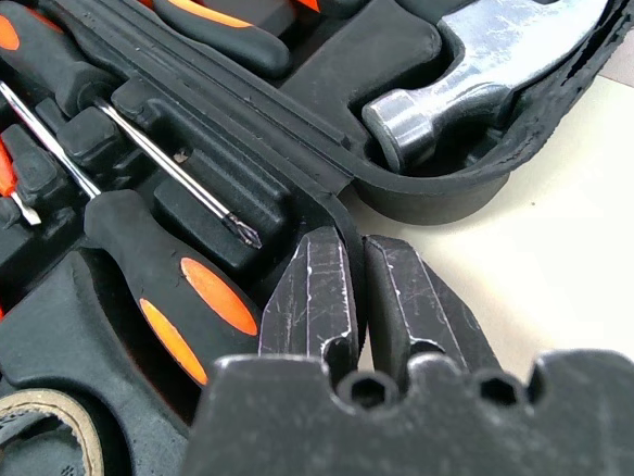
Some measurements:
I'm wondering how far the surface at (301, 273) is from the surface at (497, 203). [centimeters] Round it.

about 7 cm

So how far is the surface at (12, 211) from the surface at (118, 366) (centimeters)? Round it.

about 7 cm

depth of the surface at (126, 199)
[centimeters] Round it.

about 11 cm

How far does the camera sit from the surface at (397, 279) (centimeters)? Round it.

about 8 cm

